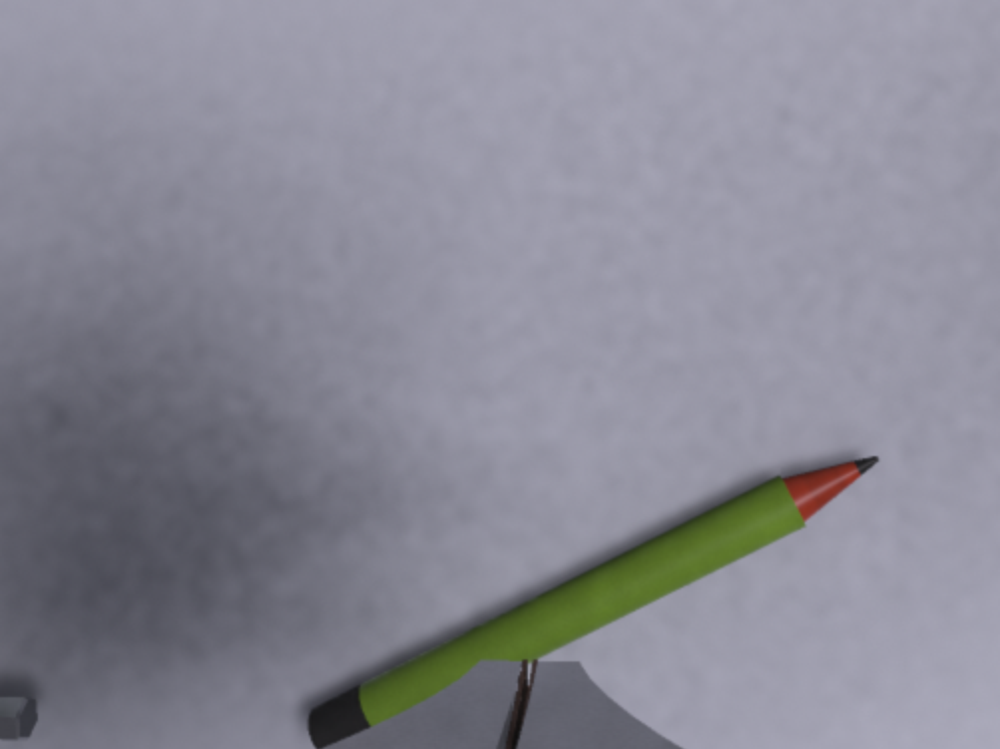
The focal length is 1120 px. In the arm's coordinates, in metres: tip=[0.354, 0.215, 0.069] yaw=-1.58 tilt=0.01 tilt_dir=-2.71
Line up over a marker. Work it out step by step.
Marker: pixel (592, 596)
Where the gripper would land: (561, 488)
Error right in the image ~ 0.006 m
Error up in the image ~ -0.020 m
Image right, in the arm's axes = (cos(yaw), sin(yaw)) = (cos(-1.58), sin(-1.58)) = (-0.009, -1.000)
Image up, in the arm's axes = (-sin(yaw), cos(yaw)) = (1.000, -0.009)
Move = error right * image right + error up * image up = 0.006 * (-0.009, -1.000) + (-0.020) * (1.000, -0.009) = (-0.020, -0.006) m
Target = tip + move = (0.354, 0.215) + (-0.020, -0.006) = (0.334, 0.209) m
Distance to move = sqrt((-0.020)**2 + (-0.006)**2) = 0.021 m
Lined up to begin with (within 0.02 m)? 0.021 >= 0.02, so no
